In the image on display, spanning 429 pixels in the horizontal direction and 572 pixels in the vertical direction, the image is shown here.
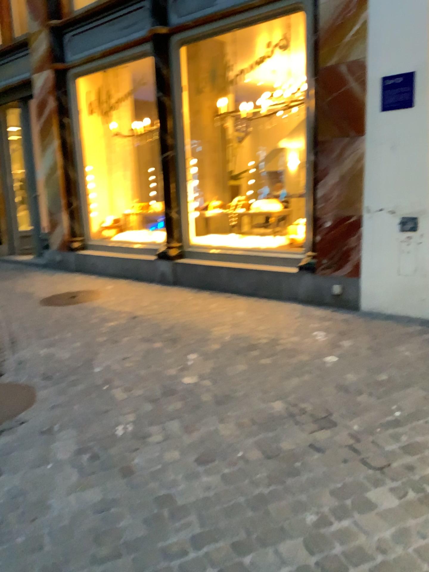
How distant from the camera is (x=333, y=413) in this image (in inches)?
101

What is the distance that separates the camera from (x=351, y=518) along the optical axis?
1.79 metres

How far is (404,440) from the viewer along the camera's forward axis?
7.48ft

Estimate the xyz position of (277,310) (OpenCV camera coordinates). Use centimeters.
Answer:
(61, 30, 458)

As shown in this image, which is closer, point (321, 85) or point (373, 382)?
point (373, 382)

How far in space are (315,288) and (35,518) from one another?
11.6 ft

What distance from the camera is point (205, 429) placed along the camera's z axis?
2.49m

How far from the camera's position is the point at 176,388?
118 inches

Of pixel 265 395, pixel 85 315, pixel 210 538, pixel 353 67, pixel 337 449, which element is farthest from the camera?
pixel 85 315

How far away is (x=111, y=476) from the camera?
215 cm

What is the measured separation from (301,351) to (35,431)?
1889mm

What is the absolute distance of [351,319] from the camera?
4.24m

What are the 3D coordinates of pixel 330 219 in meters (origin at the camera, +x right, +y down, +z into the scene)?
(1.14, -0.59, 4.64)

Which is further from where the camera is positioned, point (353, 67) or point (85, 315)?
point (85, 315)

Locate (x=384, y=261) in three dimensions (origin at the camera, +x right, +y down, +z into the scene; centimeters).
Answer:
(154, -16, 430)

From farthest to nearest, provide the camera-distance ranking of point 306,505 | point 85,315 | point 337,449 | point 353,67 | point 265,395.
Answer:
point 85,315 → point 353,67 → point 265,395 → point 337,449 → point 306,505

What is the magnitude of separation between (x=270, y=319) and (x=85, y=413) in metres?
2.04

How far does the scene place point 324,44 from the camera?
4.35 meters

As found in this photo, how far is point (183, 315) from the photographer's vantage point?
461 centimetres

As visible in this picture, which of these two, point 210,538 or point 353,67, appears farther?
point 353,67

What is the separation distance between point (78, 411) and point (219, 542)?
1.37 m

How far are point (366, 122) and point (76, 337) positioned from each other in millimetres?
3161

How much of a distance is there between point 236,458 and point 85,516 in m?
0.71
